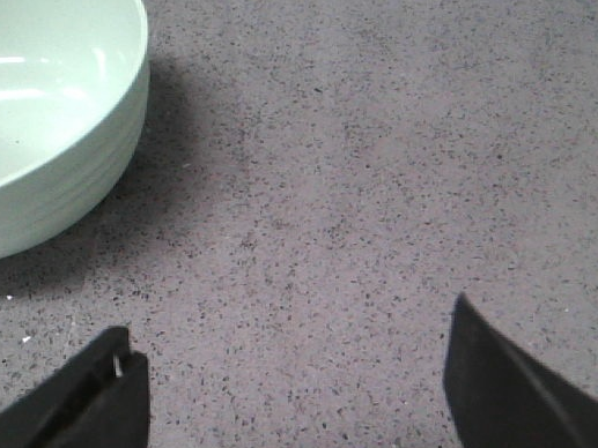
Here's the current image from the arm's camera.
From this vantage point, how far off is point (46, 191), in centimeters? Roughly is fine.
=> Roughly 23 cm.
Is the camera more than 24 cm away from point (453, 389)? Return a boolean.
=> False
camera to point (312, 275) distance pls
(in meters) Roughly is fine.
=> Roughly 0.31 m.
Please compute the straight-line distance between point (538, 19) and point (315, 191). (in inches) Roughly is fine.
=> Roughly 10 in.
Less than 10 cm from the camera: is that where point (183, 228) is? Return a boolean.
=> False
